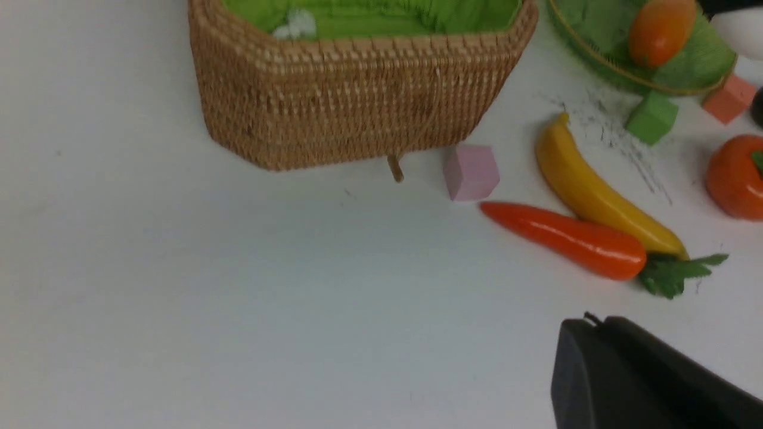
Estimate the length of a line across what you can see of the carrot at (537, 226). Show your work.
Real size ≈ 14.7 cm
Opposite edges: (479, 206), (643, 265)
Apparent size = √((643 − 479)² + (265 − 206)²) = 174 px
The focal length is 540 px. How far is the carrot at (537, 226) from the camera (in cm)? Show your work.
Depth = focal length × real size / apparent size = 540 × 14.7 / 174 = 45.6 cm
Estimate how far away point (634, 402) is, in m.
0.09
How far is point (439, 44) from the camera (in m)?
0.39
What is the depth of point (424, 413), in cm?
39.7
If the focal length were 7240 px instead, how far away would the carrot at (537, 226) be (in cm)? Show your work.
Depth = focal length × real size / apparent size = 7240 × 14.7 / 174 = 611.7 cm
